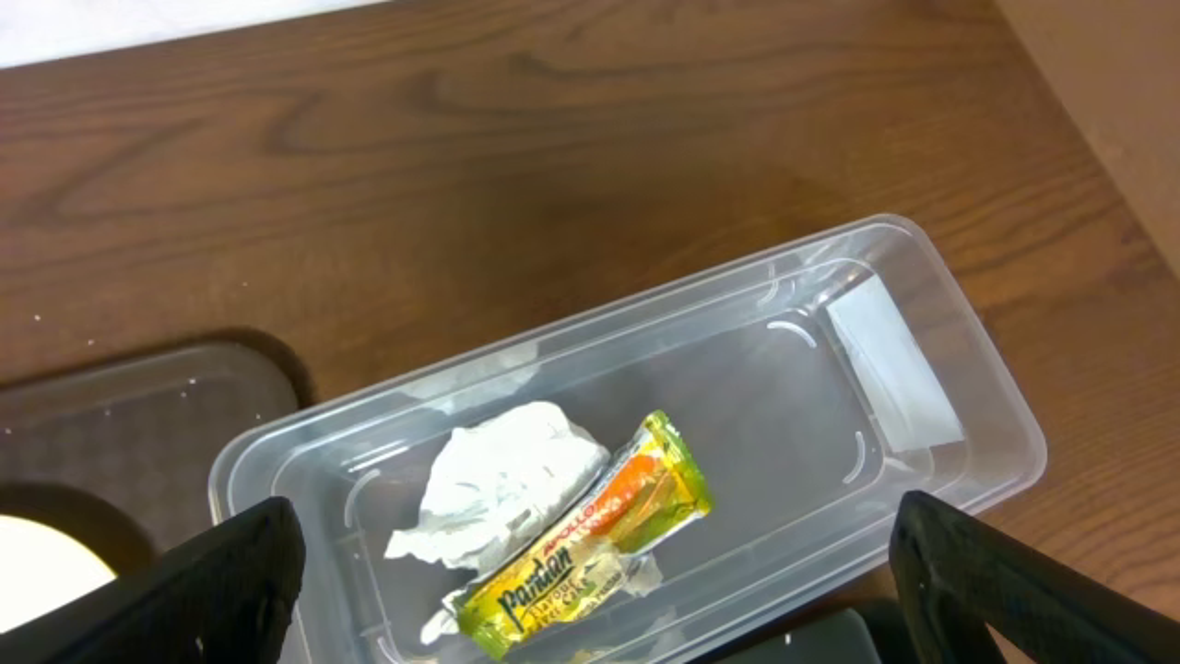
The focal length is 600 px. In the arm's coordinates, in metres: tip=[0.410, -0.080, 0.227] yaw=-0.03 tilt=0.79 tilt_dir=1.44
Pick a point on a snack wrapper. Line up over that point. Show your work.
Snack wrapper: pixel (581, 543)
Where the gripper would land: (544, 550)
Gap right in the picture ≈ 0.017 m
Gap up in the picture ≈ 0.004 m
Picture right, in the arm's axes = (cos(yaw), sin(yaw)) = (cos(-0.03), sin(-0.03)) = (1.000, -0.030)
Picture up, in the arm's axes = (-sin(yaw), cos(yaw)) = (0.030, 1.000)
Move = gap right · picture right + gap up · picture up = 0.017 · (1.000, -0.030) + 0.004 · (0.030, 1.000) = (0.017, 0.003) m
Target = tip + move = (0.410, -0.080) + (0.017, 0.003) = (0.427, -0.077) m
Length of the move = √(0.017² + 0.003²) = 0.017 m
Already lined up (within 0.02 m)? 0.017 < 0.02, so yes
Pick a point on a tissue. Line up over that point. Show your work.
Tissue: pixel (500, 482)
Where the gripper would land: (544, 550)
Gap right in the picture ≈ -0.022 m
Gap up in the picture ≈ 0.030 m
Picture right, in the arm's axes = (cos(yaw), sin(yaw)) = (cos(-0.03), sin(-0.03)) = (1.000, -0.030)
Picture up, in the arm's axes = (-sin(yaw), cos(yaw)) = (0.030, 1.000)
Move = gap right · picture right + gap up · picture up = -0.022 · (1.000, -0.030) + 0.030 · (0.030, 1.000) = (-0.021, 0.031) m
Target = tip + move = (0.410, -0.080) + (-0.021, 0.031) = (0.389, -0.049) m
Length of the move = √((-0.021)² + 0.031²) = 0.037 m
Already lined up (within 0.02 m)? 0.037 ≥ 0.02, so no
